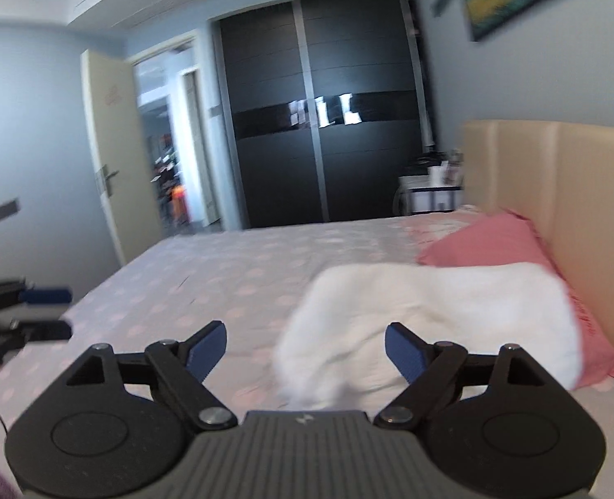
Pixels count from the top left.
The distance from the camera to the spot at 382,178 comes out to 242 cm.
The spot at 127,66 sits 222 cm from the camera.
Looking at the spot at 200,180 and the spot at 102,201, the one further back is the spot at 200,180.
